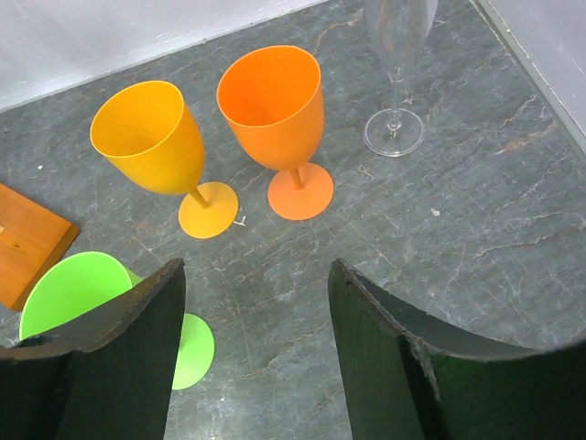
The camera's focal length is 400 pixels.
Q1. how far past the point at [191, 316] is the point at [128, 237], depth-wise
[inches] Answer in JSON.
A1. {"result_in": 2.4}

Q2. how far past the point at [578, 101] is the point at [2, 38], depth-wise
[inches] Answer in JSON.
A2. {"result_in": 4.3}

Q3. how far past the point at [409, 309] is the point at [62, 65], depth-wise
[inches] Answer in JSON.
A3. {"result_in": 20.4}

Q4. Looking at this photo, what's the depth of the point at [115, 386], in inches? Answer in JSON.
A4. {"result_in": 2.9}

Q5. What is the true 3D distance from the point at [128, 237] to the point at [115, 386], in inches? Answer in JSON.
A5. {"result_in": 16.8}

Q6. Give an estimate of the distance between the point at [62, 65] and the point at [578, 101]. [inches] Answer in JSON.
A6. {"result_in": 28.1}

